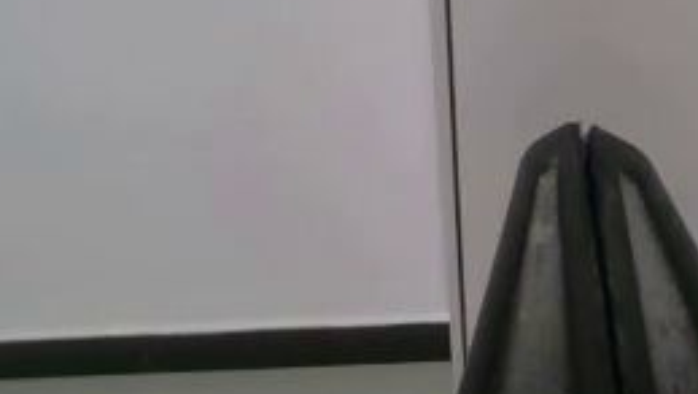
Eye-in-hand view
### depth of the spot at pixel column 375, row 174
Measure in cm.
It's 87.5 centimeters away.

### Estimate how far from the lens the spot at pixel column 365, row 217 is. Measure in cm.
Estimated at 91.5 centimeters.

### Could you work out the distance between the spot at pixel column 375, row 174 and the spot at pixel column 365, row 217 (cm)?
My estimate is 6.0 centimeters.

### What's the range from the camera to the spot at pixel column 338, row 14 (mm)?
Roughly 764 millimeters.

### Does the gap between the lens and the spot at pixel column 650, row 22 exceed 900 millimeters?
Nope

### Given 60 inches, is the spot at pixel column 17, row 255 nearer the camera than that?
Yep

